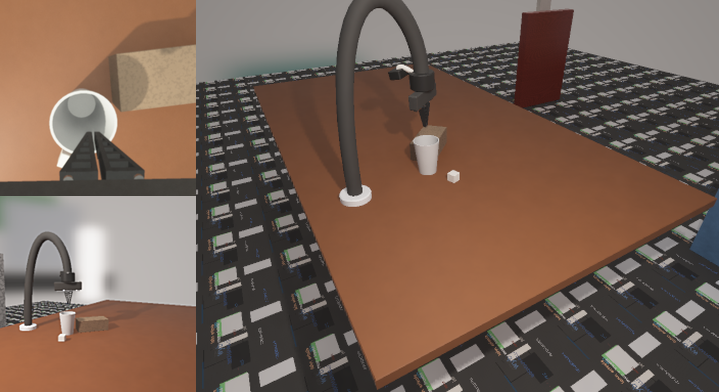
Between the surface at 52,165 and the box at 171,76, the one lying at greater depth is the surface at 52,165.
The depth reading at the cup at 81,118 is 300 mm.
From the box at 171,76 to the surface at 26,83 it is 237 mm.
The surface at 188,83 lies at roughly 254 mm from the camera.
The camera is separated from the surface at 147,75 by 244 mm.
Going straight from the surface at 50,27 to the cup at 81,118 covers 169 mm.
